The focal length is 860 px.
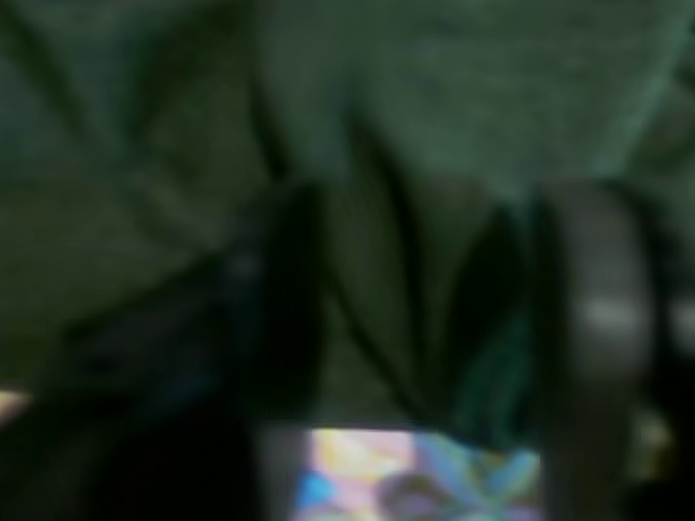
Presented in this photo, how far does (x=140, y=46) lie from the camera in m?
0.145

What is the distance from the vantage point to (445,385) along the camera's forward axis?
14.5 cm

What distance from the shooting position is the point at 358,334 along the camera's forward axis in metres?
0.148

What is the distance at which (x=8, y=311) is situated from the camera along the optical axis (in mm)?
140

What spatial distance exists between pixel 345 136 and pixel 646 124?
52 millimetres

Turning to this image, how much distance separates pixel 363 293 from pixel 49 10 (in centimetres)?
6.6

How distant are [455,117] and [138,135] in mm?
51

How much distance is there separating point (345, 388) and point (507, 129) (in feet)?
0.177

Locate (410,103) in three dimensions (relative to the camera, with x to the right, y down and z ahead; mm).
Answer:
(11, -26, 141)

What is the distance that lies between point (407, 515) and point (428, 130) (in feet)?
0.243

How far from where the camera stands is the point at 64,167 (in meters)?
0.143

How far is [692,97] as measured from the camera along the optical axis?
14.5cm

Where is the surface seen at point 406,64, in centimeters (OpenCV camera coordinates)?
(1.0, -3.2, 14.3)

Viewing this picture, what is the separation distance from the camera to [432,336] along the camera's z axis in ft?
0.465

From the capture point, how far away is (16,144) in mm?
143

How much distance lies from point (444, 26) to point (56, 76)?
0.205 ft

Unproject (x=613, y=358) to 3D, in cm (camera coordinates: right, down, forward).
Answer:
(2.7, 1.0, 8.5)

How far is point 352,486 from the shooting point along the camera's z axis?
16.4cm
